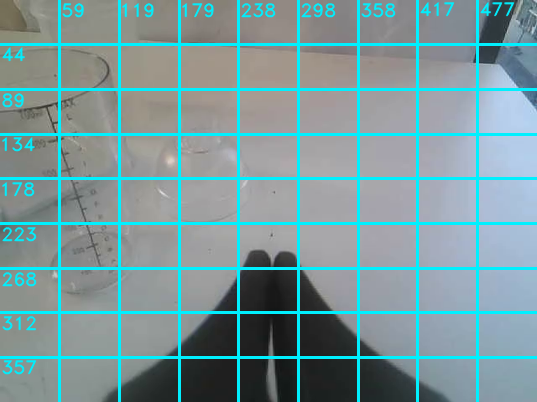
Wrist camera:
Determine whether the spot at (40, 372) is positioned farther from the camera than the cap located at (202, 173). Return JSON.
{"value": false}
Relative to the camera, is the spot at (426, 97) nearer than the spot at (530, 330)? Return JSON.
{"value": false}
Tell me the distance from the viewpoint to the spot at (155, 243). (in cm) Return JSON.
{"value_cm": 34.3}
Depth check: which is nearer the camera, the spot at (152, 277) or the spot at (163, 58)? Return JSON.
{"value": "spot at (152, 277)"}
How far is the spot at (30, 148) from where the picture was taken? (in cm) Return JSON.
{"value_cm": 21.2}
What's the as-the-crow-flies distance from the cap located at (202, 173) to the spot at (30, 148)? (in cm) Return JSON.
{"value_cm": 15.1}
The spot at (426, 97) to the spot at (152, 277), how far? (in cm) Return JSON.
{"value_cm": 45.2}
